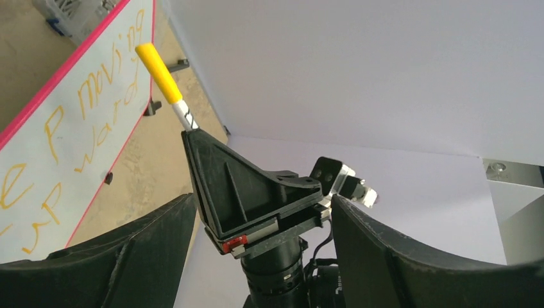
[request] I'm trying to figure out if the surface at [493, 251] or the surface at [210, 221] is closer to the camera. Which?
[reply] surface at [210, 221]
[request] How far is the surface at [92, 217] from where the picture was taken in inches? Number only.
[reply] 20.3
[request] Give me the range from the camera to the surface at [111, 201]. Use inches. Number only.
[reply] 21.8
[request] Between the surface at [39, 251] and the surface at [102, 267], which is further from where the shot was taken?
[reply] surface at [39, 251]
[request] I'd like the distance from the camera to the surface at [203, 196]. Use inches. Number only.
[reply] 8.1
